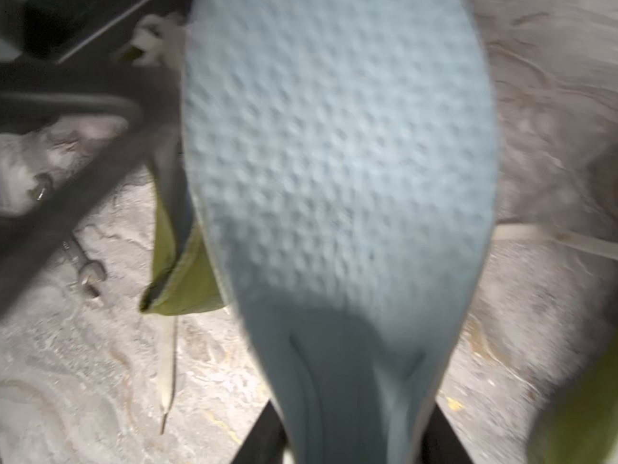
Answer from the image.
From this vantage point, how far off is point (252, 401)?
about 26.4 cm
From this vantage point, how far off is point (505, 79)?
about 20.4 cm
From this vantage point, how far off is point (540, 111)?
about 19.4 cm
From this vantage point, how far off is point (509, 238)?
about 19.6 cm
